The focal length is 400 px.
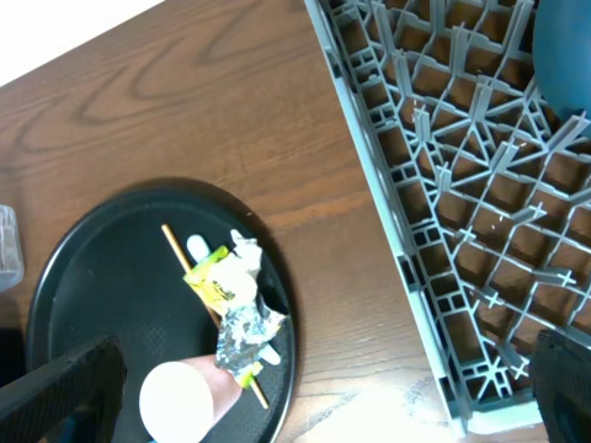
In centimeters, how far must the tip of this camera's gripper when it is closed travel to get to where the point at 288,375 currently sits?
34.6

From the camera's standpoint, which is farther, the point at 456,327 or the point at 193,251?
the point at 193,251

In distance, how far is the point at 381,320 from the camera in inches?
15.88

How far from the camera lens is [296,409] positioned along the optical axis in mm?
425

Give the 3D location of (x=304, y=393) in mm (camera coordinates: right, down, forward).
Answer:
(11, 182, 424)

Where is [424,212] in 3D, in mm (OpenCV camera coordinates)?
(128, -9, 387)

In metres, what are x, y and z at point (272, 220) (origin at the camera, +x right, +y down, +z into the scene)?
(-0.024, -0.001, 0.455)

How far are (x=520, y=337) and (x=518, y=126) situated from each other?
0.20m

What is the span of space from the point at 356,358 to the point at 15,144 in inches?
22.13

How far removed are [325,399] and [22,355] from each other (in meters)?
0.41

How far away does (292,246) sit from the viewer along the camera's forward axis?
444 millimetres

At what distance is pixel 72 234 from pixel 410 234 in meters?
0.42

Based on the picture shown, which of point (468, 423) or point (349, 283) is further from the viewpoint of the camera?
point (349, 283)

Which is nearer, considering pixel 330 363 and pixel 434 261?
pixel 434 261

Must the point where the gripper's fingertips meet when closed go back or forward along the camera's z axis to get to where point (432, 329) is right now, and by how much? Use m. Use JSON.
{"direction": "forward", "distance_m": 0.204}

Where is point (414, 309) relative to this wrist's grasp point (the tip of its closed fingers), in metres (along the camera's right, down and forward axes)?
(0.084, 0.033, 0.205)

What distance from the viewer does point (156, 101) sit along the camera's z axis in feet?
1.72

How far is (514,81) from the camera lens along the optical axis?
36.5 cm

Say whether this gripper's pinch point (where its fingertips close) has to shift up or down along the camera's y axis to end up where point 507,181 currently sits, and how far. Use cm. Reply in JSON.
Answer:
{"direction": "up", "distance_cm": 7.2}

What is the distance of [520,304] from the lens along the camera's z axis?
0.35 meters

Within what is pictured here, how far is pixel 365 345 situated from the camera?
1.334ft

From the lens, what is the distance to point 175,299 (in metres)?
0.48

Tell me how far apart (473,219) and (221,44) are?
0.36 meters

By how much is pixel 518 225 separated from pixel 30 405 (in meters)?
0.38

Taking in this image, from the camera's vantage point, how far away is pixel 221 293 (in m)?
0.43

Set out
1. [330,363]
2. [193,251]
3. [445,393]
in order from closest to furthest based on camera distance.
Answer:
[445,393]
[330,363]
[193,251]

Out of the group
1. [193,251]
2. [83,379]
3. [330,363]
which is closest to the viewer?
[83,379]
